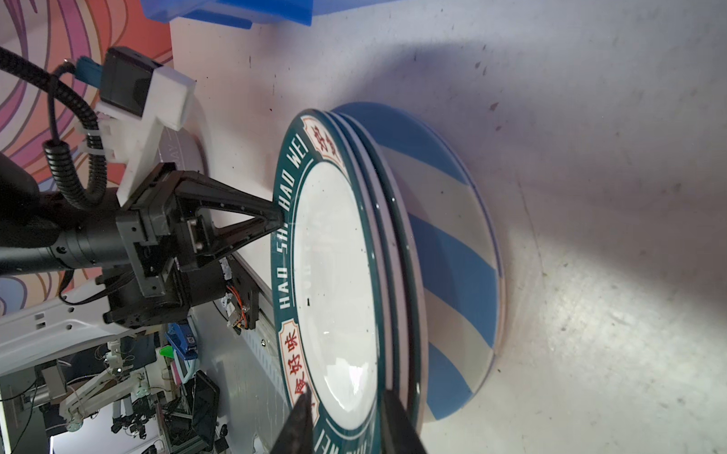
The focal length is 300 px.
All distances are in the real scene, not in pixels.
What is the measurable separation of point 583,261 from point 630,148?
42 mm

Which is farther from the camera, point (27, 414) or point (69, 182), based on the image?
point (27, 414)

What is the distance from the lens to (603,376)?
0.422ft

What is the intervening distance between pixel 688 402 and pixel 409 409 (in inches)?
3.87

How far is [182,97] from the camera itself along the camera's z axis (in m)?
0.19

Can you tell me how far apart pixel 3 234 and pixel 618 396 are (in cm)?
33.1

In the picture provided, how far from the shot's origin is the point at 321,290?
0.23 meters

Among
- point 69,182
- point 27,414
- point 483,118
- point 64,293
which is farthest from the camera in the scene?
point 27,414

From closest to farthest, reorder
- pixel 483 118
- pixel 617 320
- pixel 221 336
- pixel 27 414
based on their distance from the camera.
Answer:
pixel 617 320
pixel 483 118
pixel 221 336
pixel 27 414

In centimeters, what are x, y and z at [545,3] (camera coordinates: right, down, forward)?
(6.8, -7.9, 12.0)

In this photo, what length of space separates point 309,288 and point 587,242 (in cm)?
17.9

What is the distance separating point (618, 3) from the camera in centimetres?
10.6

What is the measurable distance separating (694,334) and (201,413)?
0.83 metres

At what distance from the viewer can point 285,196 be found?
24.1 cm

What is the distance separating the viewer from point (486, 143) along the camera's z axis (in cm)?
14.6

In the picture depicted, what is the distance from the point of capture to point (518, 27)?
0.13 meters

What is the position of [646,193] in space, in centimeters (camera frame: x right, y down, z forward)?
(9.7, -1.0, 11.0)

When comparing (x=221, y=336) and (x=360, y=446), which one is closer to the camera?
(x=360, y=446)

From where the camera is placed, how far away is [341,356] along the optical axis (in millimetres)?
207

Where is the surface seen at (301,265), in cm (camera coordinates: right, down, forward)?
(-5.2, 3.0, 24.5)

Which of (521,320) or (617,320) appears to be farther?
(521,320)

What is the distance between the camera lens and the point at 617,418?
12.7 cm

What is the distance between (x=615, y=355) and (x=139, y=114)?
0.28m
